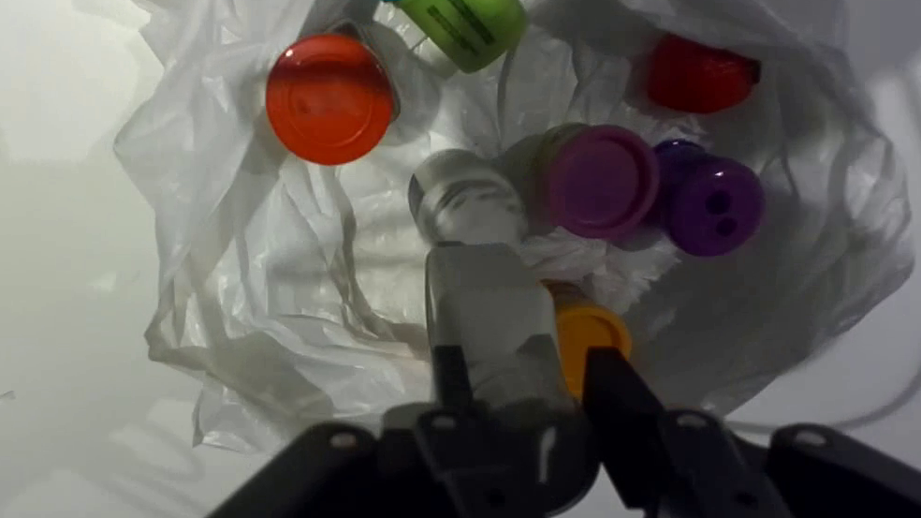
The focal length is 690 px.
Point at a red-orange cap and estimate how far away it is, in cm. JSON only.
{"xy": [328, 81], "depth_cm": 23.1}
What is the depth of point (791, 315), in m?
0.317
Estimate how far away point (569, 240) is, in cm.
36.9
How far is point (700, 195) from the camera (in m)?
0.312
